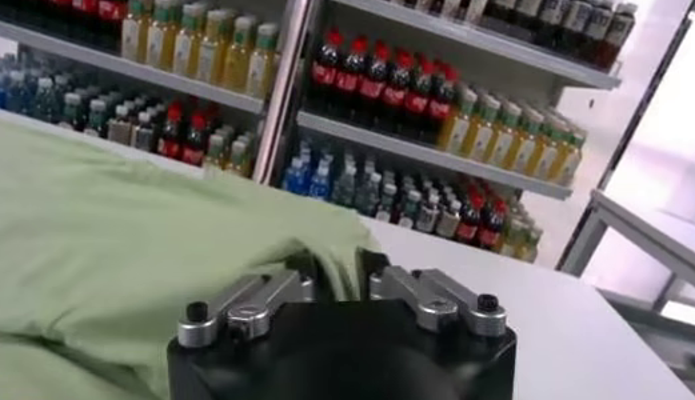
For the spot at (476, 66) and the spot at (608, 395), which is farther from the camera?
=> It would be the spot at (476, 66).
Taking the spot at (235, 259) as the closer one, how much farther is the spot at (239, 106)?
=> Depth difference is 92 cm.
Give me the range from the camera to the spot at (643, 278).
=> About 224 cm from the camera.
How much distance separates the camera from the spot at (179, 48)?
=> The depth is 125 cm.
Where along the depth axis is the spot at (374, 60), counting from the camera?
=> 129 cm or so.
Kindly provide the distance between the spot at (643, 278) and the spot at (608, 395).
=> 230 cm
